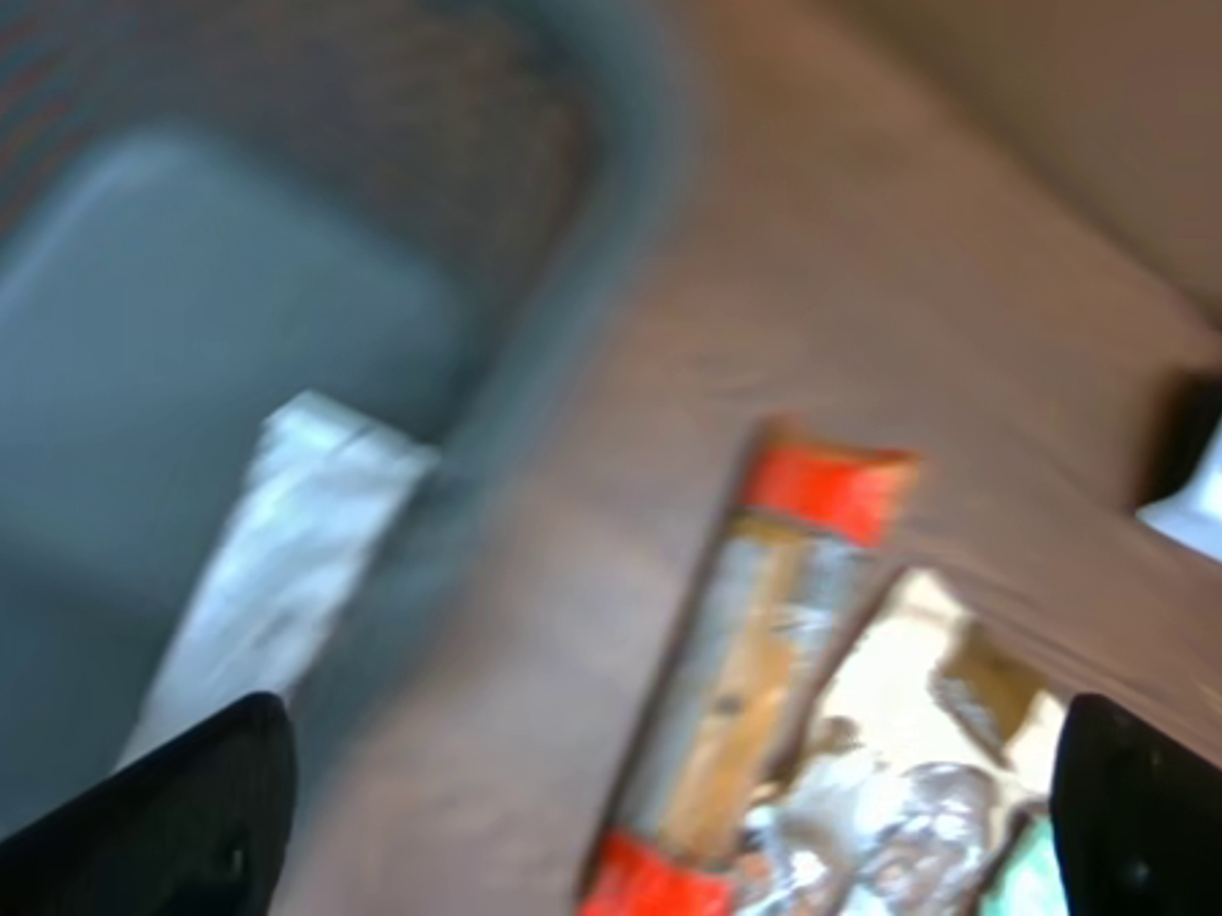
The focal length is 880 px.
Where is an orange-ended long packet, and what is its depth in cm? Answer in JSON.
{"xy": [825, 491], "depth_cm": 48.2}
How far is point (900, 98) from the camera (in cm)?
59.5
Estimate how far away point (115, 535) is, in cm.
42.1
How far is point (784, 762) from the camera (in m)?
0.495
